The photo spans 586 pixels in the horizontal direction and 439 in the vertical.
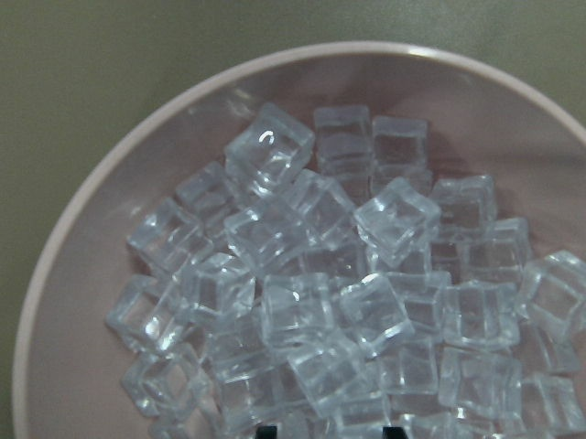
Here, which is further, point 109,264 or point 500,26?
point 500,26

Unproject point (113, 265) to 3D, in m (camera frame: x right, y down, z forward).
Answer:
(-0.064, 0.017, 0.149)

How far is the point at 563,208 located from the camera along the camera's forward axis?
0.485 feet

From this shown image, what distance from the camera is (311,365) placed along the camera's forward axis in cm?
15.8

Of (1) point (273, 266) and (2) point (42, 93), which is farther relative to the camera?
(2) point (42, 93)

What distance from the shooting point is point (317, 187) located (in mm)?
158

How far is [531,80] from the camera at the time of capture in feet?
0.75

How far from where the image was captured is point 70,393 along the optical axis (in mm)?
133

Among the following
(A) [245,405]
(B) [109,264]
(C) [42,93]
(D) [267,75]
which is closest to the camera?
(D) [267,75]

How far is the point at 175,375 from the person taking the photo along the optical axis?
162 millimetres

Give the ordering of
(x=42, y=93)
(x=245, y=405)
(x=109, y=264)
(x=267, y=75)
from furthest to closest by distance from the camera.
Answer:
(x=42, y=93) > (x=245, y=405) > (x=109, y=264) > (x=267, y=75)

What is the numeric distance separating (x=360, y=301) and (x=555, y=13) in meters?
0.20

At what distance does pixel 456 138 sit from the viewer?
0.514 feet

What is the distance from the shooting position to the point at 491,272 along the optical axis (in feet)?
0.53

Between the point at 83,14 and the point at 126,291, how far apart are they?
0.14m

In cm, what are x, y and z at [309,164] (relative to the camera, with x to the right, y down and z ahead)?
(0.6, -2.0, 15.9)

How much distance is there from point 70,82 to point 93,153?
3.6 cm

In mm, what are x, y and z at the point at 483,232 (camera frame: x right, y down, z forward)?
(74, 6, 164)

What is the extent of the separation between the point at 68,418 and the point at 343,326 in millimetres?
96

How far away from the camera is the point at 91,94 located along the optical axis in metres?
0.21

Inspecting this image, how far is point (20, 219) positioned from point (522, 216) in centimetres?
22.7

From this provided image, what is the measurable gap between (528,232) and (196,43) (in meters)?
0.17

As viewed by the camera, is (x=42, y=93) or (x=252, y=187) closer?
(x=252, y=187)
